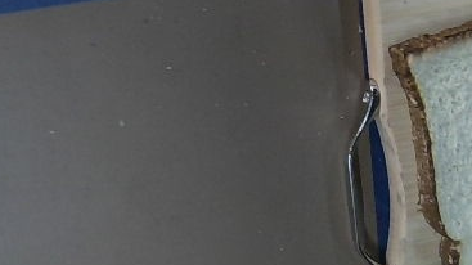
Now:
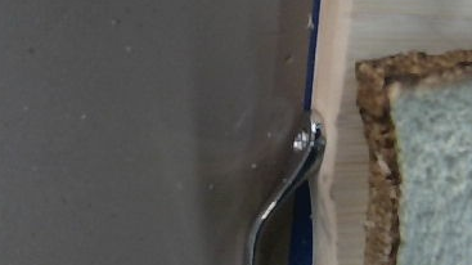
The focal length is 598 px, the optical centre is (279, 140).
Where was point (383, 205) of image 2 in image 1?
[419, 123]
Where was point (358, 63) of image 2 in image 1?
[389, 47]
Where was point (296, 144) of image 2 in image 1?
[364, 100]
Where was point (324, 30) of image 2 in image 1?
[368, 32]
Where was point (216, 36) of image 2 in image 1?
[309, 48]
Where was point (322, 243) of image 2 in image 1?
[389, 156]
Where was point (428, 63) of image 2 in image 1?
[429, 40]
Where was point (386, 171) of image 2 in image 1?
[415, 103]
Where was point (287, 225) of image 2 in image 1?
[367, 150]
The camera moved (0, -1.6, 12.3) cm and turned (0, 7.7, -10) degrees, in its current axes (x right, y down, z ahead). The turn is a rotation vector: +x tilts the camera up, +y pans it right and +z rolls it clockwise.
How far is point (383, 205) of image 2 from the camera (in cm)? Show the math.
Same point in image 1: (419, 123)
Lens distortion: small
With the camera's turn undone = (419, 123) rotated by (0, -7.7, 10) degrees = (338, 140)
Parallax in y = 140 − 205 = -65 px
Pixels from centre = 140 − 140 = 0 px
Depth = (focal length × move down − pixels from centre × move ahead) ÷ parallax = (598 × (-1.6) − 0 × 12.3) ÷ (-65) = (-956.8 − 0) ÷ (-65) = -956.8 ÷ (-65) = 14.7 cm
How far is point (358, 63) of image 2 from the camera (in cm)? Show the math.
Same point in image 1: (389, 47)
Lens distortion: small
With the camera's turn undone = (389, 47) rotated by (0, -7.7, 10) degrees = (322, 62)
Parallax in x = 322 − 358 = -36 px
Pixels from centre = 322 − 279 = 43 px
Depth = (focal length × move right − pixels from centre × move ahead) ÷ parallax = (598 × 0 − 43 × 12.3) ÷ (-36) = (0 − 528.9) ÷ (-36) = -528.9 ÷ (-36) = 14.7 cm
